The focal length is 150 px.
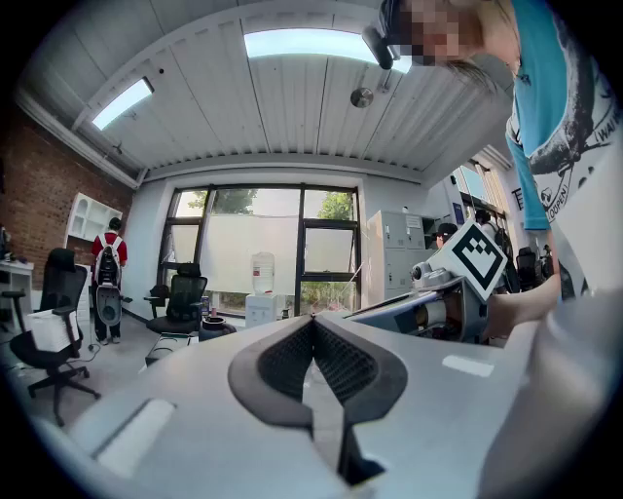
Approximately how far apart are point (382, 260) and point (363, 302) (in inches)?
29.98

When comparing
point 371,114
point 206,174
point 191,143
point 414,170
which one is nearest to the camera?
point 371,114

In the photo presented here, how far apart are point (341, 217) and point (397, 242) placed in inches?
41.63

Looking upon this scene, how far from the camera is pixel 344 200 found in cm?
241.5

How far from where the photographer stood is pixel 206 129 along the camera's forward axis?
4.527 ft

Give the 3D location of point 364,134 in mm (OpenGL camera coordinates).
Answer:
(667, 1472, -1634)

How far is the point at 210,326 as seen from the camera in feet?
1.46

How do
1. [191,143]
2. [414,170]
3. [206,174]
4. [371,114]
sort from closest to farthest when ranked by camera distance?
[371,114] < [191,143] < [206,174] < [414,170]

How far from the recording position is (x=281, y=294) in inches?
80.38

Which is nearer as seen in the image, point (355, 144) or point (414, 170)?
point (355, 144)

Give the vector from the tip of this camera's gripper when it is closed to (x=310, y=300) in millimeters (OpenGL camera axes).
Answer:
(-72, -754, -1955)

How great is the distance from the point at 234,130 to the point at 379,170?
7.164 feet

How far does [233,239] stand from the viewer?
2.15 m

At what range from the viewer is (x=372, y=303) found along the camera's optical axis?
1650 mm

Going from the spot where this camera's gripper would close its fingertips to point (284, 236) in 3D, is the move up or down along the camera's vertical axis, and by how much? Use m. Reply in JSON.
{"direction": "up", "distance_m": 0.191}

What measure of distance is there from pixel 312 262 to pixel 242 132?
209.5 cm

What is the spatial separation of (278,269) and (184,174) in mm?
2391

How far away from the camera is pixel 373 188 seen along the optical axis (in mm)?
2122

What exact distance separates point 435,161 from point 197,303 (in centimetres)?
388.5

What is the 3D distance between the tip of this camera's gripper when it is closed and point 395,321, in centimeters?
7.6

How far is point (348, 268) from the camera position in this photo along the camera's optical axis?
2.23 metres

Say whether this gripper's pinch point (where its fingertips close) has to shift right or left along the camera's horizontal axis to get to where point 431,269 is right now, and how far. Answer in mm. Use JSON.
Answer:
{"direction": "right", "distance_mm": 135}

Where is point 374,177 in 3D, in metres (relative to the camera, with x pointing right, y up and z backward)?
(0.969, 1.096, -2.168)

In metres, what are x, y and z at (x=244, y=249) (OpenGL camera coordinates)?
(-1.067, -0.071, -2.131)

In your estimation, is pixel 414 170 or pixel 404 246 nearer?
pixel 404 246

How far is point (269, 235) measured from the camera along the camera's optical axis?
218.9 centimetres

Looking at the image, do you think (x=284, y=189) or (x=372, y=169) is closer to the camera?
(x=372, y=169)
